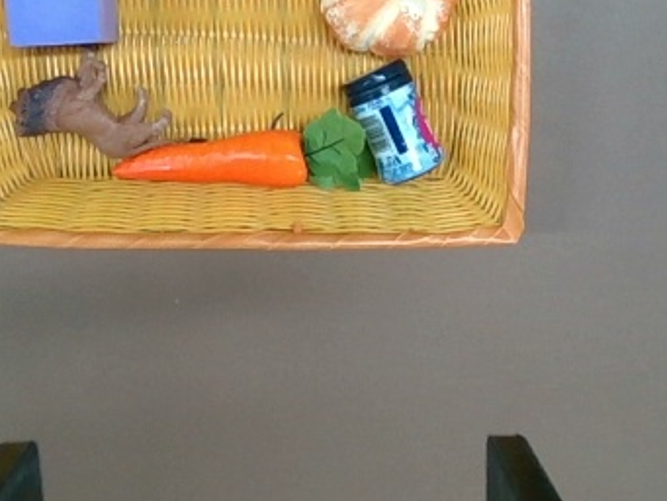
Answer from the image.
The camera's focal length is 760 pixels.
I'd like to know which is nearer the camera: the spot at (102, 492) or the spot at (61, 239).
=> The spot at (61, 239).
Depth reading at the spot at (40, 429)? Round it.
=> Approximately 24 inches.
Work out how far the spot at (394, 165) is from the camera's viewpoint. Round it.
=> Approximately 20 inches.
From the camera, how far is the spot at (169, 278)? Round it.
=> Approximately 23 inches.
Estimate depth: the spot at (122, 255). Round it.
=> Approximately 23 inches.
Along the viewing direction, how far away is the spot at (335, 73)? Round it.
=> Approximately 21 inches.
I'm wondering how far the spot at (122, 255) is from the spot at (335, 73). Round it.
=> Approximately 8 inches.
